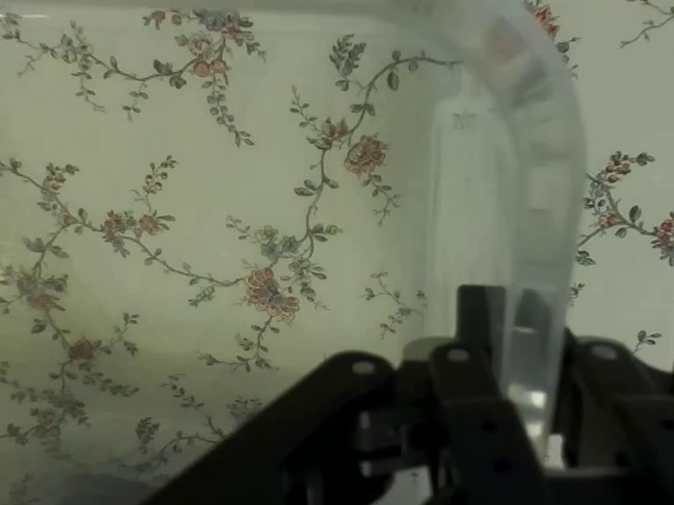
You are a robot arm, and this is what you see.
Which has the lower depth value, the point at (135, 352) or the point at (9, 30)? That would be the point at (9, 30).
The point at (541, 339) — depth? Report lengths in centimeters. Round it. Close to 13 centimeters.
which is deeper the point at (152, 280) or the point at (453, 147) The farther one is the point at (152, 280).
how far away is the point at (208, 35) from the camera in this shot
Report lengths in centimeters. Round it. 38 centimeters, roughly.
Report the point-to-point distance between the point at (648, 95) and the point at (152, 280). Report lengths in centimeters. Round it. My estimate is 34 centimeters.
